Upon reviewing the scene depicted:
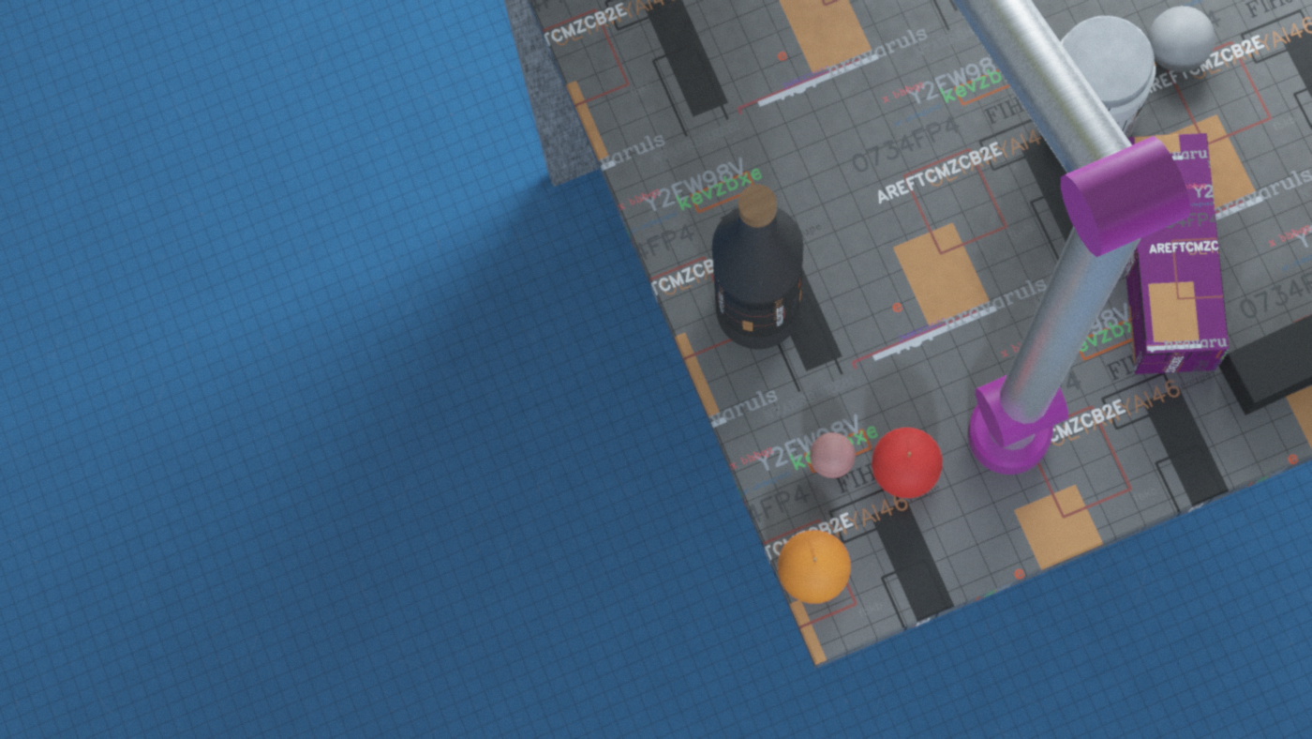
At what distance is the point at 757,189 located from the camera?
194.1 cm

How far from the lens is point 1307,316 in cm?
216.1

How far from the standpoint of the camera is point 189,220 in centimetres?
303.8

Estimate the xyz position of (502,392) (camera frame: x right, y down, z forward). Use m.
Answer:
(-0.184, 0.027, 2.966)

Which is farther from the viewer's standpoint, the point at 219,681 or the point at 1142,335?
the point at 219,681

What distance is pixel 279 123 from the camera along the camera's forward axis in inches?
120.68

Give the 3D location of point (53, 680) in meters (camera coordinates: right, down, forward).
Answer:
(-0.705, 0.364, 2.901)

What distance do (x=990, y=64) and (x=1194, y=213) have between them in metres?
0.25

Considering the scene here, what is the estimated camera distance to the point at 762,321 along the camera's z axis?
213.1 cm

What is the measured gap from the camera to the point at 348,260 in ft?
9.90

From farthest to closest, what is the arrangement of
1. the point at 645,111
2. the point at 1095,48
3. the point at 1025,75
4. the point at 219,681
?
the point at 219,681 → the point at 645,111 → the point at 1095,48 → the point at 1025,75

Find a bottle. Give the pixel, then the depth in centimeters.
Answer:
(757, 271), 202.1 centimeters

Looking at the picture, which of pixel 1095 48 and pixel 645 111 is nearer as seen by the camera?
pixel 1095 48

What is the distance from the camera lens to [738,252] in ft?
6.60

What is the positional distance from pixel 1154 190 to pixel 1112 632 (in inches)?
57.09

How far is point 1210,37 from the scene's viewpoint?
87.63 inches

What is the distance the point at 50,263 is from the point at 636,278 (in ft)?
2.36

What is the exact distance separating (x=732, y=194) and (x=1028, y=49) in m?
0.70
